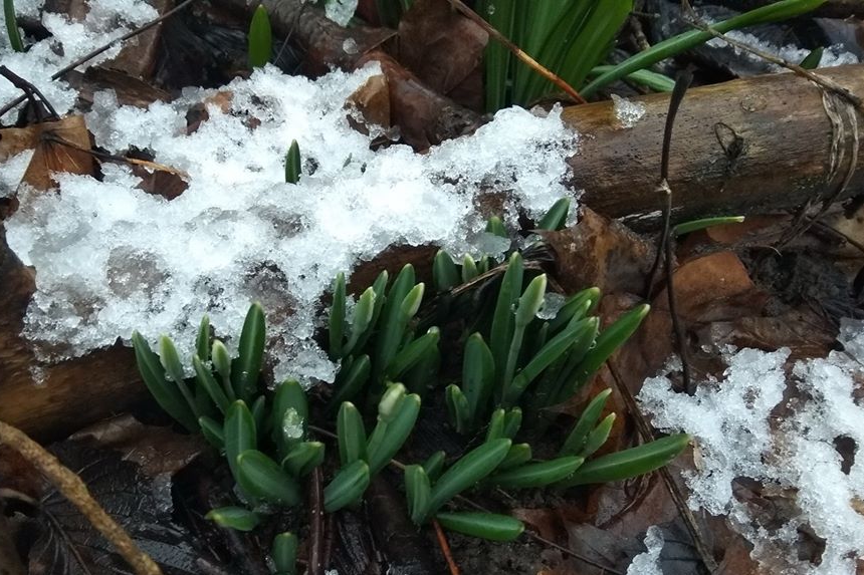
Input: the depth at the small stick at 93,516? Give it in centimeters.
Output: That's 33.5 cm.
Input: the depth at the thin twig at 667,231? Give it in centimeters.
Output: That's 40.2 cm.
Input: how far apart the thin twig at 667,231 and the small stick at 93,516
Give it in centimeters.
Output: The distance is about 22.0 cm.
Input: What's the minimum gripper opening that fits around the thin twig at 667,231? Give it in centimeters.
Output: About 0.3 cm, judging by the image.
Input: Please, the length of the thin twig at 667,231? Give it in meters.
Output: I make the thin twig at 667,231 about 0.112 m.
